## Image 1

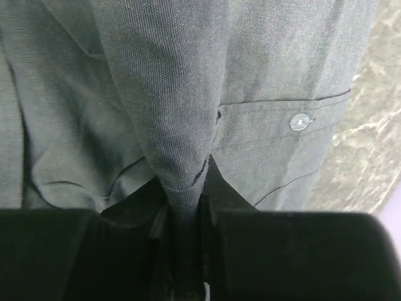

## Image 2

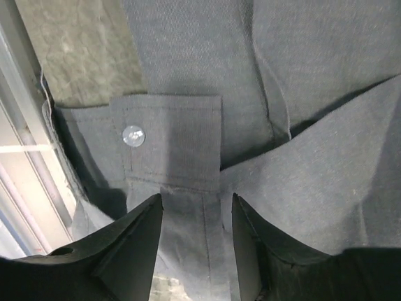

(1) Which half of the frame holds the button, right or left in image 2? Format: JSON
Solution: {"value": "left"}
